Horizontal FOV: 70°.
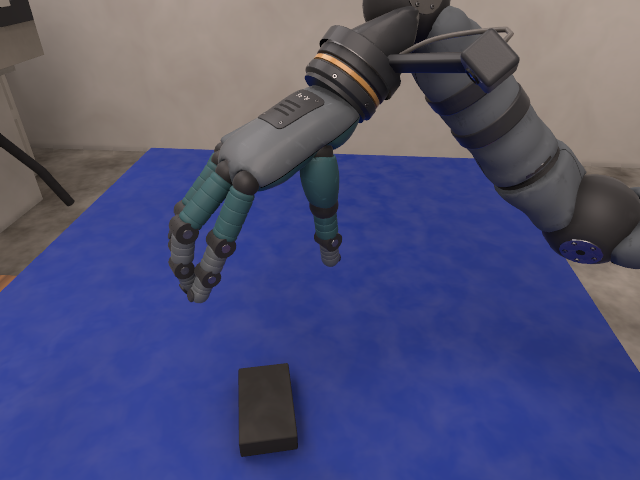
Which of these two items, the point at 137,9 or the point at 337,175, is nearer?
the point at 337,175

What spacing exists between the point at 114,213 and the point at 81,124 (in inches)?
110.41

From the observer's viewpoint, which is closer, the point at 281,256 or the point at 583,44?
the point at 281,256

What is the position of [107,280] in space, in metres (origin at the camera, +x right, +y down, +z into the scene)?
(-0.336, 0.064, 0.722)

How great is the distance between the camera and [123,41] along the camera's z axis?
293.3 cm

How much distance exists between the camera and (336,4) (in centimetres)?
272.4

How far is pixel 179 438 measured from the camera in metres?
0.491

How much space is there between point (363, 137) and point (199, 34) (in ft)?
4.081

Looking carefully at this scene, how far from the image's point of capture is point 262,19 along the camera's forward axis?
110.22 inches

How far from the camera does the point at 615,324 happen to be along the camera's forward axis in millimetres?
1828

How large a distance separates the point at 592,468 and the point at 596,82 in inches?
119.81

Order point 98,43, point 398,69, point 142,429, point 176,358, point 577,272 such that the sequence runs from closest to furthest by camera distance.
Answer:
point 398,69 < point 142,429 < point 176,358 < point 577,272 < point 98,43

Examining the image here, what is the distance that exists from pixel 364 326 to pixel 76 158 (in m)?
3.222

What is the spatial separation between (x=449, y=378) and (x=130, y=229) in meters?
0.620

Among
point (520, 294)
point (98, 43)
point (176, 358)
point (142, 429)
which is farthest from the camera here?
point (98, 43)

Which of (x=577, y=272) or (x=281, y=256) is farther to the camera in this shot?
(x=577, y=272)

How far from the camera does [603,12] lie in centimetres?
264.1

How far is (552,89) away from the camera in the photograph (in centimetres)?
289.0

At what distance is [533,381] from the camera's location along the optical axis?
557 mm

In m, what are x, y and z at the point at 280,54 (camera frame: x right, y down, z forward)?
(-0.251, -1.180, 2.902)

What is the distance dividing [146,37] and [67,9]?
500mm

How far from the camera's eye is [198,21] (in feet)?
9.297

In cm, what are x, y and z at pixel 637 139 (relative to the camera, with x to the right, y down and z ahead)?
(210.2, -66.5, 301.9)
